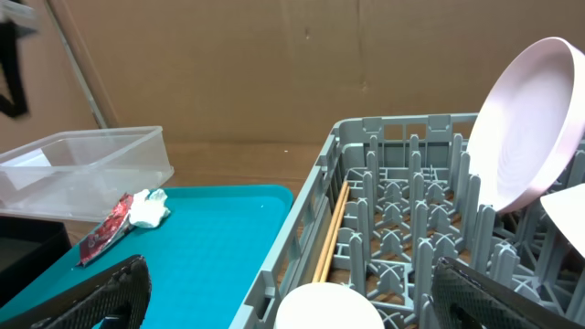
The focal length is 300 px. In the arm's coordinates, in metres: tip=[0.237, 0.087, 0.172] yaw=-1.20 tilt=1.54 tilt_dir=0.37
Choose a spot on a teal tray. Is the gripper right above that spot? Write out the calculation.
Teal tray: pixel (206, 248)
Going straight down, the gripper lands: below the image
Offset right in the image ≈ -0.143 m
Offset up in the image ≈ 0.237 m
Image right, in the arm's axes = (cos(yaw), sin(yaw)) = (cos(-1.20), sin(-1.20)) = (0.362, -0.932)
Image up, in the arm's axes = (-sin(yaw), cos(yaw)) = (0.932, 0.362)
Move = offset right × image right + offset up × image up = -0.143 × (0.362, -0.932) + 0.237 × (0.932, 0.362) = (0.169, 0.219) m
New position = tip + move = (0.237, 0.087) + (0.169, 0.219) = (0.406, 0.306) m
Distance to move = √(0.169² + 0.219²) = 0.277 m
Lined up (within 0.02 m)? 0.277 ≥ 0.02, so no
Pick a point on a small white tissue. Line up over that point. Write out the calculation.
Small white tissue: pixel (149, 210)
Going straight down, the gripper lands: below the image
Offset right in the image ≈ -0.245 m
Offset up in the image ≈ 0.308 m
Image right, in the arm's axes = (cos(yaw), sin(yaw)) = (cos(-1.20), sin(-1.20)) = (0.362, -0.932)
Image up, in the arm's axes = (-sin(yaw), cos(yaw)) = (0.932, 0.362)
Move = offset right × image right + offset up × image up = -0.245 × (0.362, -0.932) + 0.308 × (0.932, 0.362) = (0.198, 0.340) m
New position = tip + move = (0.237, 0.087) + (0.198, 0.340) = (0.435, 0.427) m
Distance to move = √(0.198² + 0.340²) = 0.393 m
Lined up already (within 0.02 m)? 0.393 ≥ 0.02, so no
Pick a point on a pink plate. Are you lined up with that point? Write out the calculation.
Pink plate: pixel (528, 128)
Going straight down, the gripper lands: below the image
Offset right in the image ≈ 0.239 m
Offset up in the image ≈ 0.221 m
Image right, in the arm's axes = (cos(yaw), sin(yaw)) = (cos(-1.20), sin(-1.20)) = (0.362, -0.932)
Image up, in the arm's axes = (-sin(yaw), cos(yaw)) = (0.932, 0.362)
Move = offset right × image right + offset up × image up = 0.239 × (0.362, -0.932) + 0.221 × (0.932, 0.362) = (0.292, -0.143) m
New position = tip + move = (0.237, 0.087) + (0.292, -0.143) = (0.529, -0.056) m
Distance to move = √(0.292² + (-0.143)²) = 0.325 m
Lined up (within 0.02 m)? 0.325 ≥ 0.02, so no
